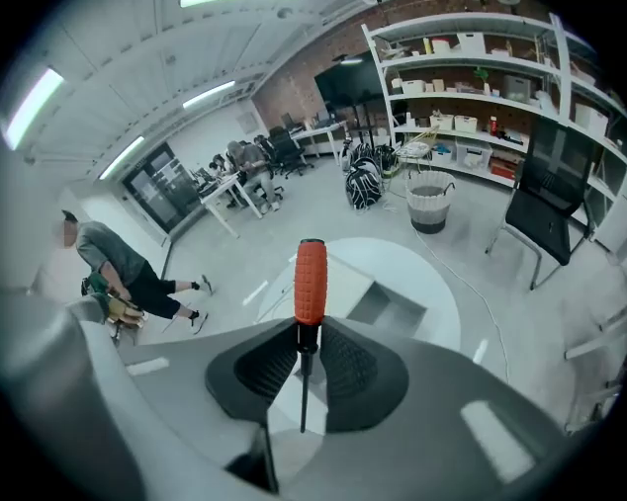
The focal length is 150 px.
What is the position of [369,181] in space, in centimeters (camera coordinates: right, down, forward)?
(53.4, -65.9, 130.6)

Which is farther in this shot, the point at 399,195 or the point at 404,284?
the point at 399,195

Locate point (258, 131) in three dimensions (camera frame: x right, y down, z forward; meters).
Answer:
(-1.635, -3.539, 3.615)

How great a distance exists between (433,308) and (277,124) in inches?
189.48

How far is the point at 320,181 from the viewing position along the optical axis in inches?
91.12

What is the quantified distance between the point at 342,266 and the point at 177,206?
5.17m

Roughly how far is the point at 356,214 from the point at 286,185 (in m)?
1.79

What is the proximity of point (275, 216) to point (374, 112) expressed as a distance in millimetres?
2304

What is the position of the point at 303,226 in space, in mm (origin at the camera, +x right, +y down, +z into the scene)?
(-118, -270, 1685)

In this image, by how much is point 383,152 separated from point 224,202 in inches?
126.32

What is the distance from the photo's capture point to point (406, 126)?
1.32 m

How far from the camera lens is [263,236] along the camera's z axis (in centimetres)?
184.4

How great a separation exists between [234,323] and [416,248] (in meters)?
1.62

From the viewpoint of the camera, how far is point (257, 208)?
229.2 cm

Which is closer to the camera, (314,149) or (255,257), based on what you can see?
(255,257)

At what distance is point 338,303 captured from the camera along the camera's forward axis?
0.28 metres

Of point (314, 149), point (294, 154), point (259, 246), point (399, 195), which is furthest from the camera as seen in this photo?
point (314, 149)

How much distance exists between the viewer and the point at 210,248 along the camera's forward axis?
223.6 centimetres

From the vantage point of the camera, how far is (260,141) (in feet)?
9.26

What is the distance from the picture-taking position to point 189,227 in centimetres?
367.6

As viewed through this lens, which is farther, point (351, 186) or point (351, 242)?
point (351, 186)

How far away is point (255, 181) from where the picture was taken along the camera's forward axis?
1.97 meters

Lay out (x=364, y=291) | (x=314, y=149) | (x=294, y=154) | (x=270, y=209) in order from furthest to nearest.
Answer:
(x=314, y=149) → (x=294, y=154) → (x=270, y=209) → (x=364, y=291)
